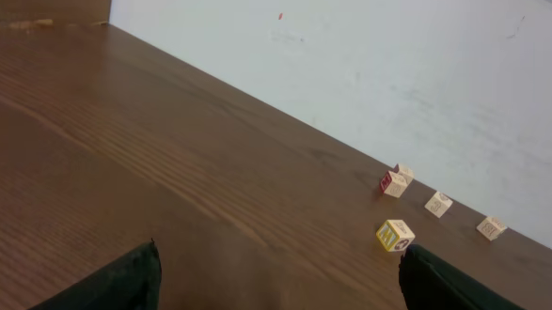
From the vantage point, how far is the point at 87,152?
345 mm

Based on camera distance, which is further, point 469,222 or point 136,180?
point 469,222

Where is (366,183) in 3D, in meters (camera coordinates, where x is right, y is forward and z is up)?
(0.156, 0.524, -0.049)

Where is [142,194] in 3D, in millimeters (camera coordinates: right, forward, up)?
(-141, 325, -42)

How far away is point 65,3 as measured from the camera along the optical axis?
0.563 metres

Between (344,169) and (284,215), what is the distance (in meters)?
0.197

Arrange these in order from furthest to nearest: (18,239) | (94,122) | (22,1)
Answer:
1. (22,1)
2. (94,122)
3. (18,239)

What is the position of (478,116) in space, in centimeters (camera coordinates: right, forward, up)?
(36.0, 53.1, 6.9)

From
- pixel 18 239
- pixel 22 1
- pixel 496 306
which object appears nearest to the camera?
pixel 496 306

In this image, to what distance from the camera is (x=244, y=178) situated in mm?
412

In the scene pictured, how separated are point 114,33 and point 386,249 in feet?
2.187

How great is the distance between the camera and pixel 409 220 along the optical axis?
18.98 inches

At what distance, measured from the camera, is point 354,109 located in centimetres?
59.3

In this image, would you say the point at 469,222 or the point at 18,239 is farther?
the point at 469,222

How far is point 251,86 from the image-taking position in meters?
0.640

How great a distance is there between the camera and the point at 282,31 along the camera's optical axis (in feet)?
1.888

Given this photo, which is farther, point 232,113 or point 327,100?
point 327,100

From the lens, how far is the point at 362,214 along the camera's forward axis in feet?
1.460

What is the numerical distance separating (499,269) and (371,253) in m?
0.246

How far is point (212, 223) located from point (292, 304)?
0.381 ft

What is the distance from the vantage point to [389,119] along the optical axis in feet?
1.904

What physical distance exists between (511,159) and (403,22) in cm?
31.7

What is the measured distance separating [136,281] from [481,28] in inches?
23.38
